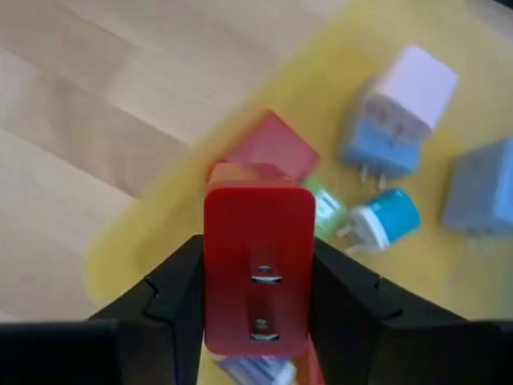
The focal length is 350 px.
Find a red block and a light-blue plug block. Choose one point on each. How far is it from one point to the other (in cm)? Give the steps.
Red block: pixel (273, 145), depth: about 20.9 cm
Light-blue plug block: pixel (494, 190), depth: about 21.0 cm
Difference across the image: about 13.8 cm
Depth difference = 21.0 - 20.9 = 0.1 cm
Straight-line distance = sqrt(difference across the image^2 + depth difference^2) = sqrt(13.8^2 + 0.1^2) = 13.8 cm
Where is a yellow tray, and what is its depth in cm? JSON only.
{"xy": [500, 282], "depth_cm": 24.2}
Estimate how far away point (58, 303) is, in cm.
20.2
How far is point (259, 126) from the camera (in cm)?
21.1
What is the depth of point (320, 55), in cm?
25.9
